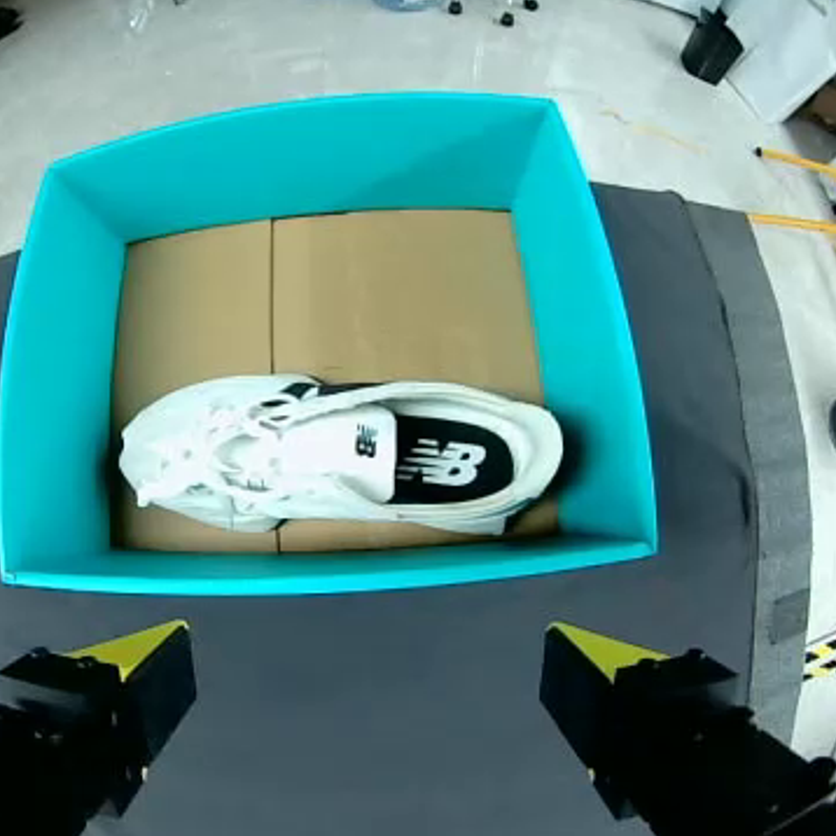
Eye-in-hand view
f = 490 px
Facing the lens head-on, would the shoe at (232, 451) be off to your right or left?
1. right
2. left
1
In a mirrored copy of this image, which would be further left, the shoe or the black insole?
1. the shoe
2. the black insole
2
